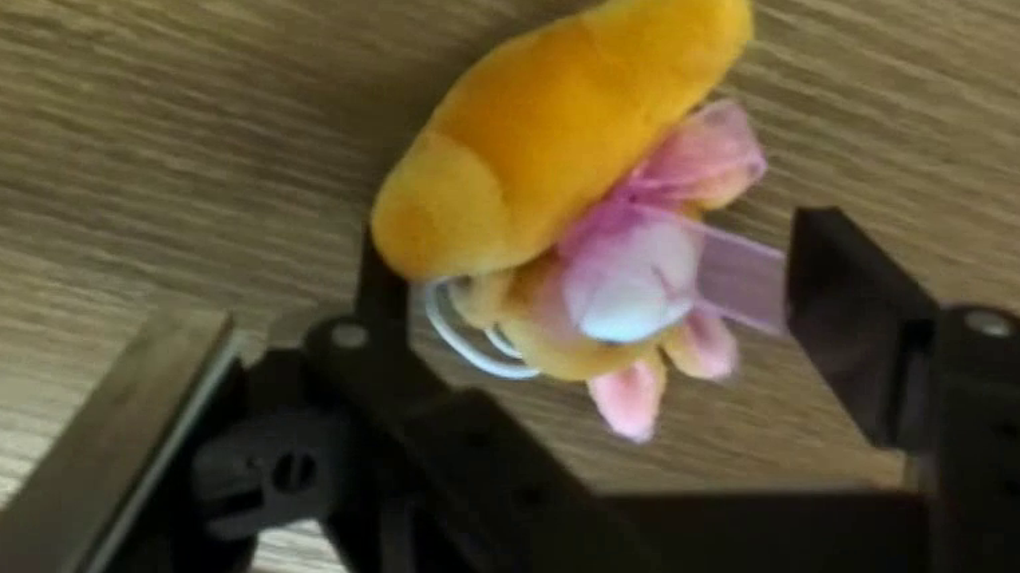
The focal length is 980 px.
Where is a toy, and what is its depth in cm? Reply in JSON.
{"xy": [562, 173], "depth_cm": 14.8}
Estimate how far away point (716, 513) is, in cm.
9.0
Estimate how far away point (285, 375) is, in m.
0.118
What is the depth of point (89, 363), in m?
0.185
